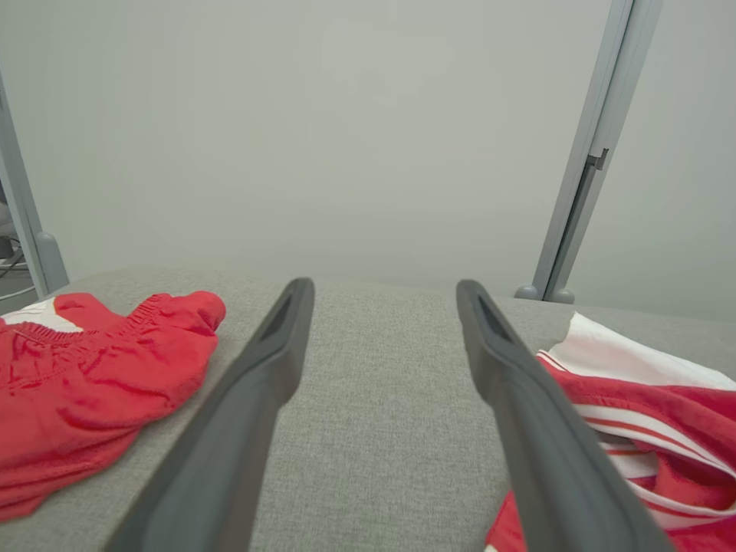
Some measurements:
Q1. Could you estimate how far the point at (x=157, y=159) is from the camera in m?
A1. 0.685

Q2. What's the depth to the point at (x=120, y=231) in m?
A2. 0.764

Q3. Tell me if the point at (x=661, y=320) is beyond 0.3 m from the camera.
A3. yes

